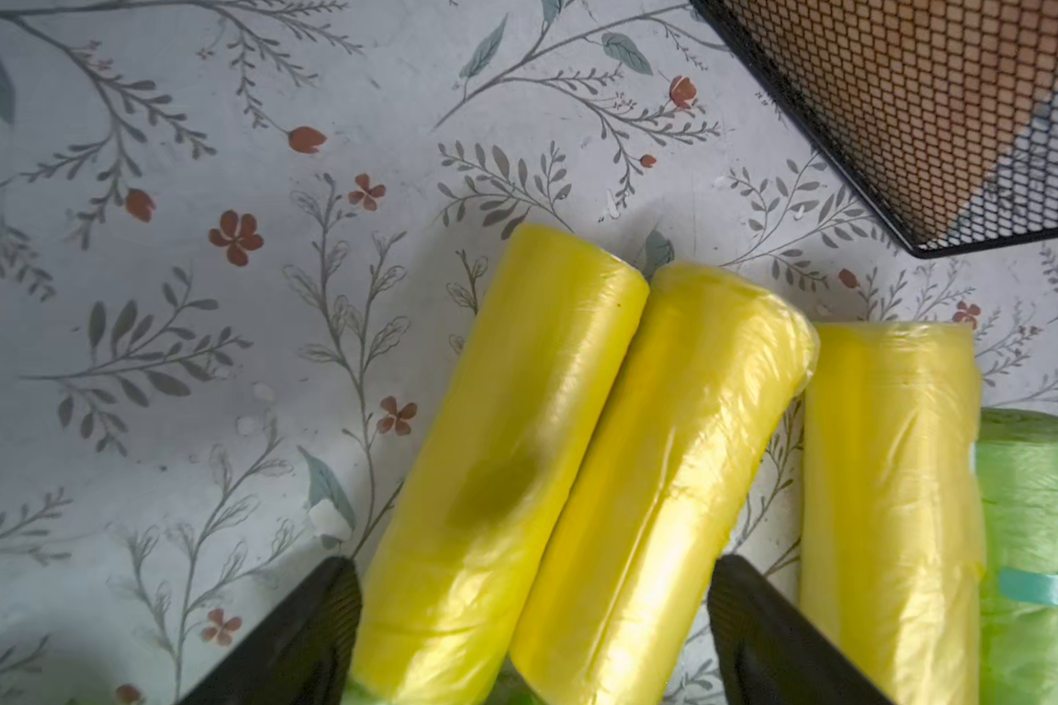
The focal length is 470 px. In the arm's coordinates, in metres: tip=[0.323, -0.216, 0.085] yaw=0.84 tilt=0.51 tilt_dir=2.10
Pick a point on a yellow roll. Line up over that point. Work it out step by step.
Yellow roll: at (454, 565)
Going straight down, the gripper lands at: (522, 506)
Gap right in the image ~ -0.019 m
Gap up in the image ~ -0.013 m
Image right, in the arm's axes = (cos(yaw), sin(yaw)) = (cos(0.84), sin(0.84)) = (0.667, 0.745)
Image up, in the arm's axes = (-sin(yaw), cos(yaw)) = (-0.745, 0.667)
Move = gap right * image right + gap up * image up = -0.019 * (0.667, 0.745) + (-0.013) * (-0.745, 0.667) = (-0.003, -0.023) m
Goal = tip + move = (0.323, -0.216) + (-0.003, -0.023) = (0.320, -0.239) m
Distance to move = sqrt((-0.003)**2 + (-0.023)**2) = 0.023 m
Lined up before the move (within 0.02 m)? 0.023 >= 0.02, so no
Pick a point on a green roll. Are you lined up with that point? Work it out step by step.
Green roll: at (1045, 664)
Going straight down, the gripper lands at: (522, 506)
Gap right in the image ~ 0.179 m
Gap up in the image ~ -0.060 m
Image right, in the arm's axes = (cos(yaw), sin(yaw)) = (cos(0.84), sin(0.84)) = (0.667, 0.745)
Image up, in the arm's axes = (-sin(yaw), cos(yaw)) = (-0.745, 0.667)
Move = gap right * image right + gap up * image up = 0.179 * (0.667, 0.745) + (-0.060) * (-0.745, 0.667) = (0.164, 0.093) m
Goal = tip + move = (0.323, -0.216) + (0.164, 0.093) = (0.487, -0.123) m
Distance to move = sqrt(0.164**2 + 0.093**2) = 0.189 m
Lined up (within 0.02 m)? 0.189 >= 0.02, so no
